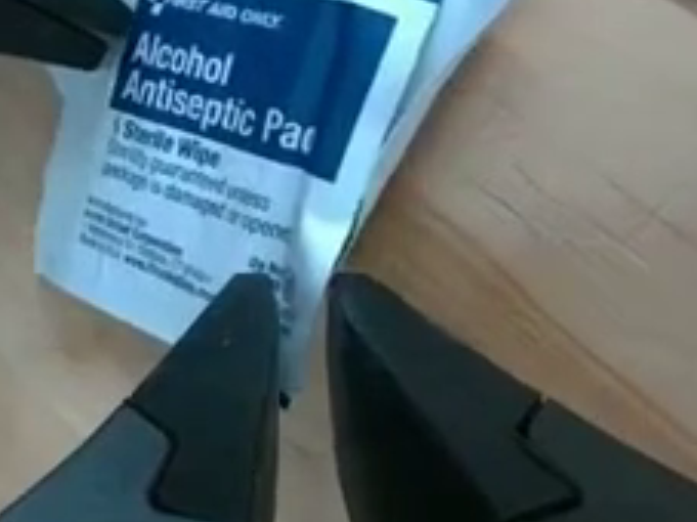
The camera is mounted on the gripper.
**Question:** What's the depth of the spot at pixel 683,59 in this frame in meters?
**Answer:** 0.103 m.

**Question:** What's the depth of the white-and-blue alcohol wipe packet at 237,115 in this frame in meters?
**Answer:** 0.120 m.

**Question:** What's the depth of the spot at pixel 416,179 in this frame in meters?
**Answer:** 0.115 m.

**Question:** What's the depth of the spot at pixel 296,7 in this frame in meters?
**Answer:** 0.116 m.

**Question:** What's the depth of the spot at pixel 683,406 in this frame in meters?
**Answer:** 0.106 m.

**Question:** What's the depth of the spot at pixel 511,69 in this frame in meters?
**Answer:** 0.110 m.

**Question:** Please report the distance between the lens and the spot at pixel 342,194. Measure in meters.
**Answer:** 0.117 m.

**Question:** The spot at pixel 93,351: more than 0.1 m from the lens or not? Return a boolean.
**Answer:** True

